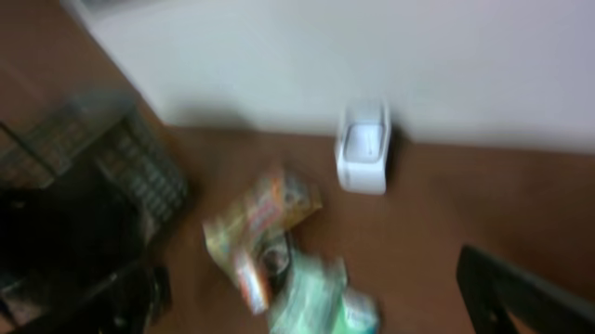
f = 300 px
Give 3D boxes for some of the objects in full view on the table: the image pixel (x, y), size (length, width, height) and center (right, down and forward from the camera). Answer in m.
1. white plastic container: [363, 139]; [0.152, 0.091, 0.079]; [0.129, -0.036, 0.566] m

